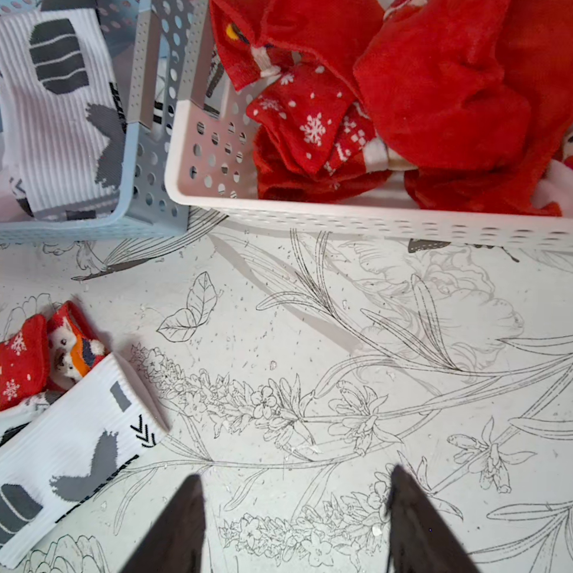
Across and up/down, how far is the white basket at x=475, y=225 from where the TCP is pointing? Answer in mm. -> right: 83; up: 22
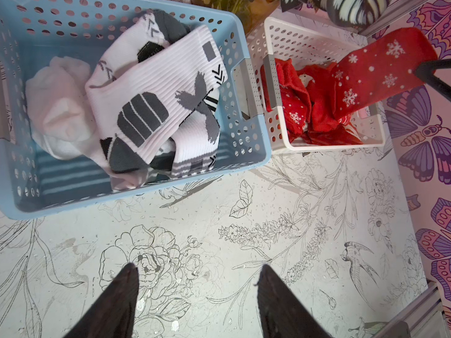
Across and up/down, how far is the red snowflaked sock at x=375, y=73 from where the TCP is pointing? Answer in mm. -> right: 261; up: 55
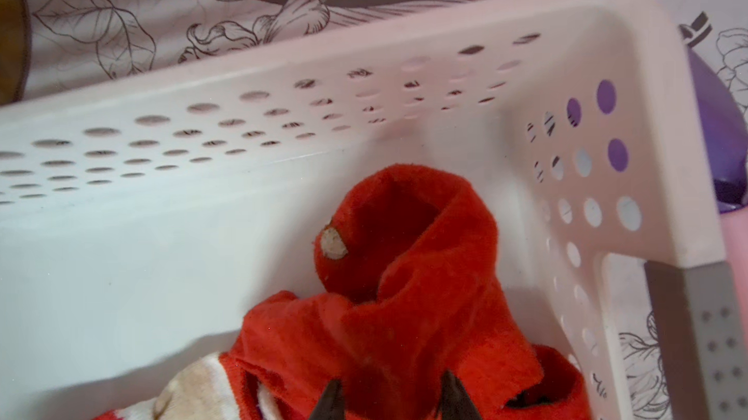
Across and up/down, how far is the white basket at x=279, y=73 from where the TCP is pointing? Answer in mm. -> left: 29; up: 75
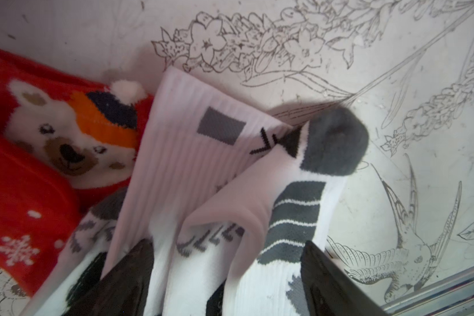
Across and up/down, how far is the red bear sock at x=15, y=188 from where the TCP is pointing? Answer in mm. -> left: 95; up: 32
